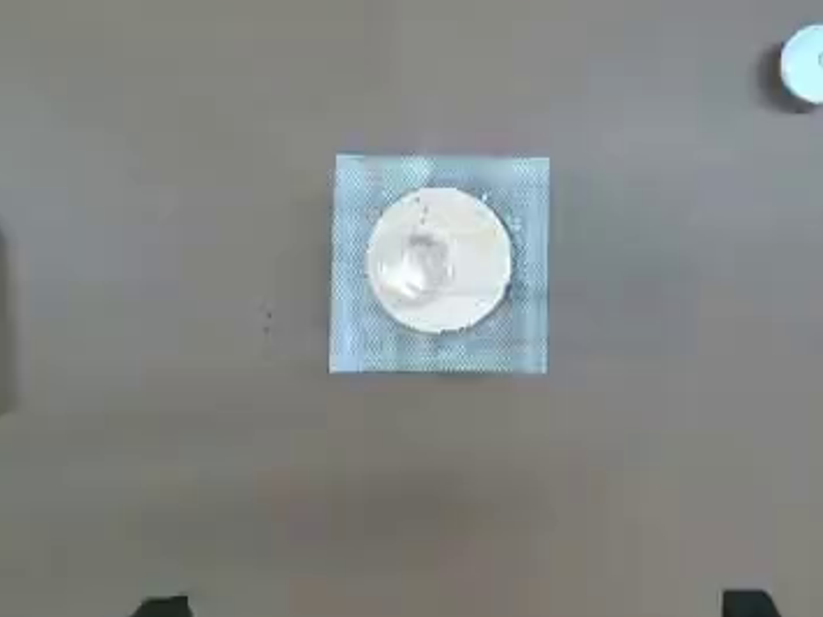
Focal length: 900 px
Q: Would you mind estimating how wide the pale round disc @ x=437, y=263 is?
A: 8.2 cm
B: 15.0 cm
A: A
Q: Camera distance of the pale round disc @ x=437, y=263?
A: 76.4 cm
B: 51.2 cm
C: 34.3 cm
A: B
